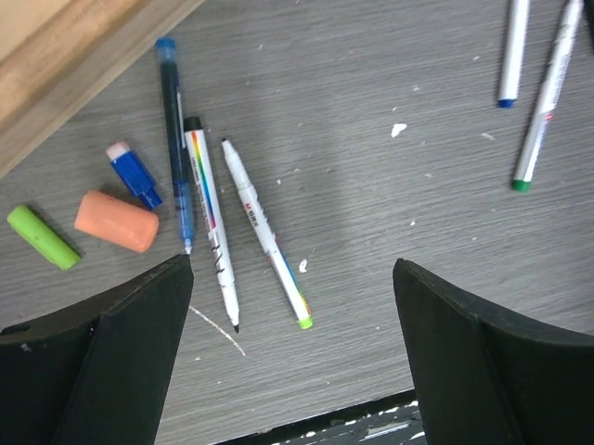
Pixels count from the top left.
From the lens, the caps at (46, 239) are about 7.9 inches away.
The z-distance from the camera to the spot at (423, 36) is 8.7 inches.
The scene depth at the spot at (405, 235) is 9.7 inches.
For the spot at (484, 369) versus the spot at (296, 213), closer to the camera is the spot at (484, 369).
